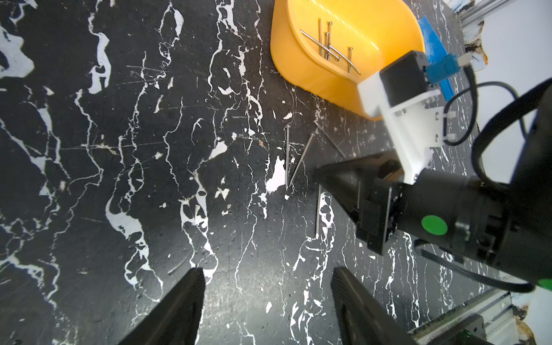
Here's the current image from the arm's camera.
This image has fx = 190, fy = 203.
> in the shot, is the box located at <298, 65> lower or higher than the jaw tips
In the shot, the box located at <298, 65> appears higher than the jaw tips.
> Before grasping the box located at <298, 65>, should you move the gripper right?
Yes
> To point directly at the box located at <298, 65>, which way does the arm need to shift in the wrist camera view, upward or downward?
The answer is up.
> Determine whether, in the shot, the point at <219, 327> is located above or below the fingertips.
In the shot, the point at <219, 327> is below the fingertips.
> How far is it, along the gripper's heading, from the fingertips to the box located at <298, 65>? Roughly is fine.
That'd be 7 inches.
